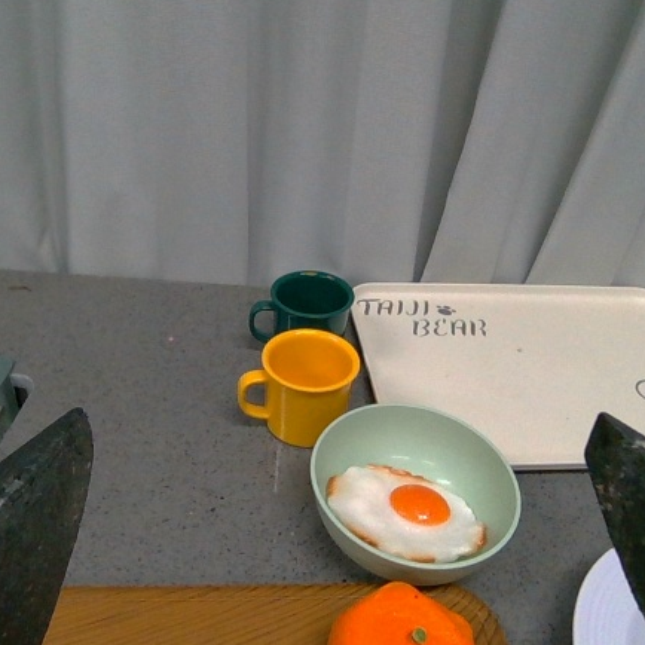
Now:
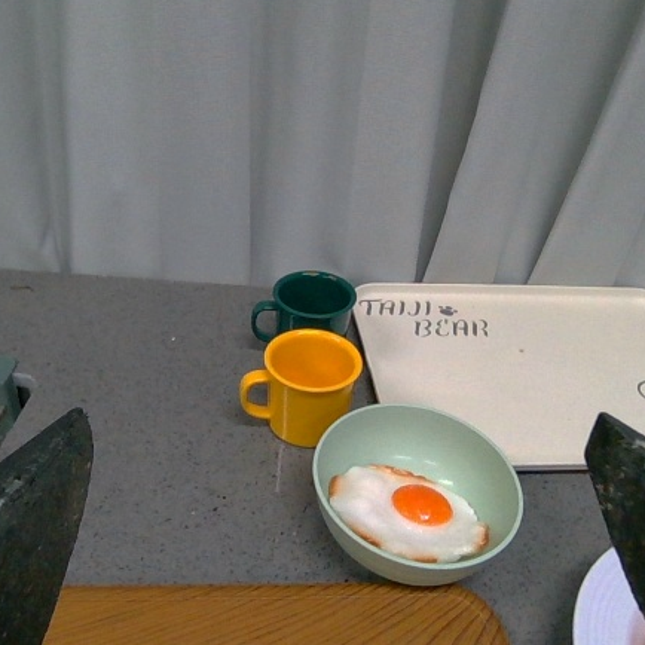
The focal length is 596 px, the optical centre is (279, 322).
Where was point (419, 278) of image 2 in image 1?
[417, 278]
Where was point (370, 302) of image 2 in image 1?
[368, 302]
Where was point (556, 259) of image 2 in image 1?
[554, 258]
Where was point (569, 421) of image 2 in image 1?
[568, 420]
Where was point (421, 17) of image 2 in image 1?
[418, 16]
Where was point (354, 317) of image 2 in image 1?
[352, 317]
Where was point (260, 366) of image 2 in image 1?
[258, 366]
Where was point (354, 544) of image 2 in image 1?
[351, 544]
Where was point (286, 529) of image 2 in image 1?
[284, 530]
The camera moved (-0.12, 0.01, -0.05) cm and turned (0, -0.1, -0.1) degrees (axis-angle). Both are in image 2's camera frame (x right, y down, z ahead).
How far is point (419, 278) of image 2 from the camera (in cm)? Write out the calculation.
In image 1: (417, 278)
Lens distortion: small
Without the rotation = (417, 278) rotated by (0, 0.1, 0.1) degrees = (418, 278)
Parallax in x = 418 - 419 = -1 px, too small to triangulate
Depth by eye ≈ 68.6 cm
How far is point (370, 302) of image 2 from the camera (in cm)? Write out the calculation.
In image 1: (368, 302)
Lens distortion: small
Without the rotation = (368, 302) rotated by (0, 0.1, 0.1) degrees = (369, 302)
Parallax in x = 369 - 370 = -1 px, too small to triangulate
Depth by eye ≈ 66.1 cm
